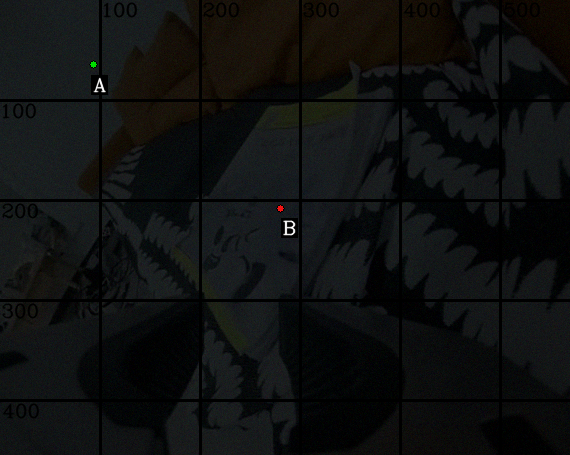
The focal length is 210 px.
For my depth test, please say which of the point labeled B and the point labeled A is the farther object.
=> the point labeled A
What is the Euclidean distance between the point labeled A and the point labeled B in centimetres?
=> 168.1 cm
